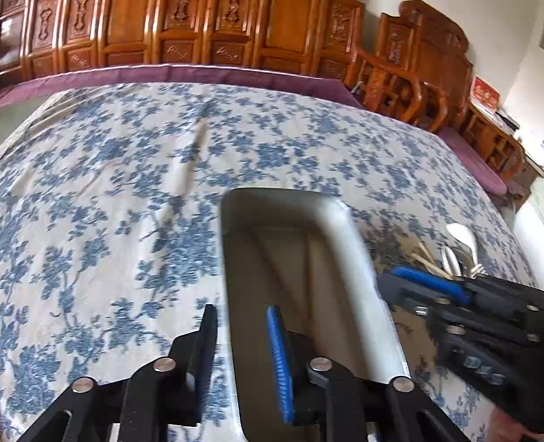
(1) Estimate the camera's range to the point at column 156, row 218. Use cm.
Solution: 26 centimetres.
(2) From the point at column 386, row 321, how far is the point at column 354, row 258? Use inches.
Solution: 3 inches.
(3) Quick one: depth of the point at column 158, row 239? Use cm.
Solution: 25 centimetres.
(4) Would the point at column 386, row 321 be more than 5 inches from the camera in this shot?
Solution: Yep.
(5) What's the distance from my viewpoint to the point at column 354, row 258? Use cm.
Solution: 24 centimetres.
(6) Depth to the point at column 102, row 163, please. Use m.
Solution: 0.30 metres.
